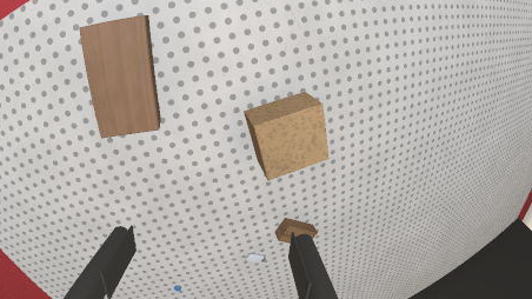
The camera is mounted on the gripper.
> Check whether the end effector's approach axis comes within 4 cm of the box at (288,134). Answer yes or no.
No
> Tell me whether the hand should shift up or down, as the wrist camera sees it, to point at the block at (121,75).
Up
> Can you tell which is nearer the fingertips, the block at (293,226) or pixel (183,288)?
The block at (293,226)
> Need the left-right offset of the block at (121,75) wrt the fingertips.
Left 7.8 cm
> In the gripper frame, what is the left/right and up/down move toward the plug?
Right 3.9 cm; down 16.3 cm
> How far is pixel (166,193) displaced sideways from the gripper fingers?
Left 6.5 cm
> Give the depth of the plug relative to the camera.
Approx. 37.9 cm
